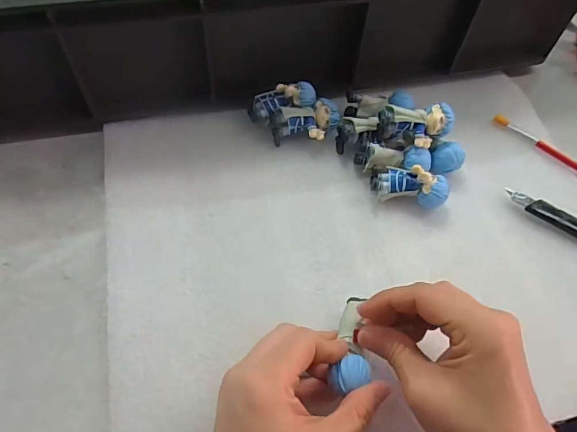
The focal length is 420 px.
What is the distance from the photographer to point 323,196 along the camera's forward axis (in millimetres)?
355

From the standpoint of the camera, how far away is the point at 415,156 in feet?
1.165

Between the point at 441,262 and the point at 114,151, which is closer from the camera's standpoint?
the point at 441,262

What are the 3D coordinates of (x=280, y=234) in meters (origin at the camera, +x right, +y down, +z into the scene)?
(-0.007, 0.015, 0.333)

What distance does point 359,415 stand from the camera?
9.12 inches

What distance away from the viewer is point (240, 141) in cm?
38.4

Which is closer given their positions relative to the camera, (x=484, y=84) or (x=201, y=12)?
(x=201, y=12)

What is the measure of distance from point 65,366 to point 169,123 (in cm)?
22.2

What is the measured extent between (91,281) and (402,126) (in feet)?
0.882

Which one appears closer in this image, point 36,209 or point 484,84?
point 36,209

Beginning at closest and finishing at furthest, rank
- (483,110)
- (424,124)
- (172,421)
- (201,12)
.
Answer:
(172,421) < (201,12) < (424,124) < (483,110)

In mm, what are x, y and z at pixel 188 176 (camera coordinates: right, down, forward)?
(-84, -33, 357)

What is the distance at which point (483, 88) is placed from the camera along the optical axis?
44.1 centimetres

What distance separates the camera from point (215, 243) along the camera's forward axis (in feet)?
1.063

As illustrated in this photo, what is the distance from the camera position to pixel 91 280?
12.03 inches

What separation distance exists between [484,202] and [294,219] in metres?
0.164

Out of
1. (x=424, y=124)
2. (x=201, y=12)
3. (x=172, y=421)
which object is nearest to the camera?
(x=172, y=421)

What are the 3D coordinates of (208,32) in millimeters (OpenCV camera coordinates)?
(-63, -144, 332)

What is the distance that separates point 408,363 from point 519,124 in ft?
0.952

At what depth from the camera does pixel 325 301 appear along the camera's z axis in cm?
30.7

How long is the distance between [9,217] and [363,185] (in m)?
0.287

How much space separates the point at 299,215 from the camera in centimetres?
34.4

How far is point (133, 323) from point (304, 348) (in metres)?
0.124
